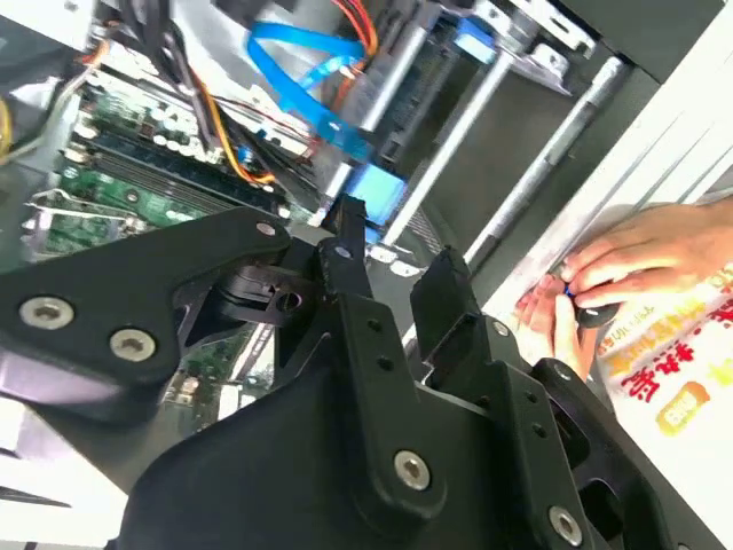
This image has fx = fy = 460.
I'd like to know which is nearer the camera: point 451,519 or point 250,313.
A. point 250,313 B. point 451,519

B

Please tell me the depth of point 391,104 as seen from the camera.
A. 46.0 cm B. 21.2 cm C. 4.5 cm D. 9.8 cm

B

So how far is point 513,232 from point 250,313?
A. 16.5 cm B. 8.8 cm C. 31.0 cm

A

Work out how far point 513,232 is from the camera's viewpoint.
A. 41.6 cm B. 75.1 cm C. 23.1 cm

C

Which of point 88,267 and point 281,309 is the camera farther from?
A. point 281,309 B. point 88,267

A

